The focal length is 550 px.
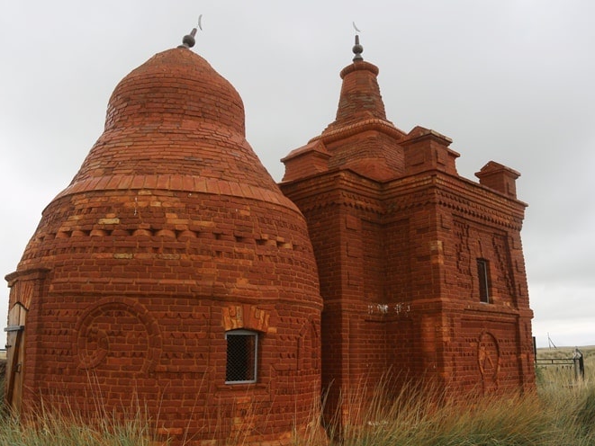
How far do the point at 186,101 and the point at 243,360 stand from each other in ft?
14.9

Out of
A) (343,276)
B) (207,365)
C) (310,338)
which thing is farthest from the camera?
(343,276)

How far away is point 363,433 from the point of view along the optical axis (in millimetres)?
7209

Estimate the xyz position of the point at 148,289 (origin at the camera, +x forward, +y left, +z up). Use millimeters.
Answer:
(7262, 1991, -893)

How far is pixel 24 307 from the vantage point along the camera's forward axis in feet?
26.2

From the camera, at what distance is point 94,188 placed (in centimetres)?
802

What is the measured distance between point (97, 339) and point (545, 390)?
1090 centimetres

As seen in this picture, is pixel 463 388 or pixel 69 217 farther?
pixel 463 388

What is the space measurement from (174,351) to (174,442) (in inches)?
44.7

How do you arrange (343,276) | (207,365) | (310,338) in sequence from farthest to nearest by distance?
(343,276) → (310,338) → (207,365)

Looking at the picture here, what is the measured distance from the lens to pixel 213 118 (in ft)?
31.5

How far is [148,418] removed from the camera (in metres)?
6.91

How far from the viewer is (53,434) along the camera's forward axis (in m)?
6.37

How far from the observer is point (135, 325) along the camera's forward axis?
7196 millimetres

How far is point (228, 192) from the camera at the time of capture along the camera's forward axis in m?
8.20

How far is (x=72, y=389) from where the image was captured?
710cm

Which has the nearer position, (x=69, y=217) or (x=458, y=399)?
(x=69, y=217)

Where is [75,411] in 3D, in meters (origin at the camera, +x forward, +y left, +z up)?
(7.04, 2.88, -2.44)

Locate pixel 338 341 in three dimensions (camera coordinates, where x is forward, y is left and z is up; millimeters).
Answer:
(10183, -750, -2194)

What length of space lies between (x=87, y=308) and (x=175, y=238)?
1488 mm

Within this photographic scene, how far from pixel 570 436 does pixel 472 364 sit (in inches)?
89.2

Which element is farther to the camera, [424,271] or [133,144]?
[424,271]

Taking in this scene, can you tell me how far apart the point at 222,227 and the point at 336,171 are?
12.0ft
